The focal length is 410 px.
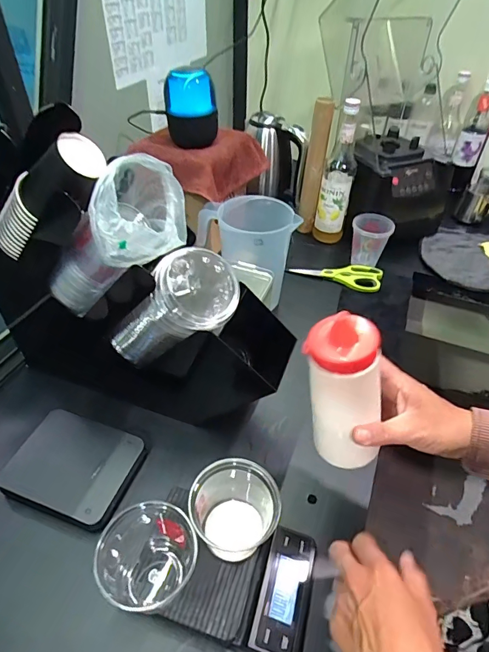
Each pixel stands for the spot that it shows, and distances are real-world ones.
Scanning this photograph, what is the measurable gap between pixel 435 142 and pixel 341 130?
0.52 metres

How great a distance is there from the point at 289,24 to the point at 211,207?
2.146 feet

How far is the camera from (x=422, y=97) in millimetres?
1086

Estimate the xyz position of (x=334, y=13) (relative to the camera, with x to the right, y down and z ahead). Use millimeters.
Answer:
(186, -648, 849)

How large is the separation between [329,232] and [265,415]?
0.55 meters

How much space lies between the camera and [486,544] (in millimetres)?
1390

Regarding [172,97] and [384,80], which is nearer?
[172,97]

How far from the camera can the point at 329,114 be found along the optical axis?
83.9 centimetres

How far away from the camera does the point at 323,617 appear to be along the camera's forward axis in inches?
18.36

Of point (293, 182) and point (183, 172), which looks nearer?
point (183, 172)

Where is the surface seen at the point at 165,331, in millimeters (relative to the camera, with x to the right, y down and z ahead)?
(-98, 6, 510)

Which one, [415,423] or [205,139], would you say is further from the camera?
[205,139]

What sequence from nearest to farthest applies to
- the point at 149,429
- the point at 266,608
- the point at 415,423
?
the point at 415,423 → the point at 266,608 → the point at 149,429

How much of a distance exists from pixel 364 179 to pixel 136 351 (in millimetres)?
657

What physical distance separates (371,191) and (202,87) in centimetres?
43.4

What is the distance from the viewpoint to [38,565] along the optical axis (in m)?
0.51

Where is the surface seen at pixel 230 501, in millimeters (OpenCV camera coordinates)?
(-18, 220, 514)

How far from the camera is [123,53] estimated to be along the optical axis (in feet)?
2.64

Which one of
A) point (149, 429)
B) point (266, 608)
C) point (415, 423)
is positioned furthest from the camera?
point (149, 429)

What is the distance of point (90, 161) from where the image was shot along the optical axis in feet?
1.47

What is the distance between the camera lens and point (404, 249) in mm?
1016

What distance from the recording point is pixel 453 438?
1.292ft

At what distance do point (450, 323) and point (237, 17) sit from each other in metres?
1.00
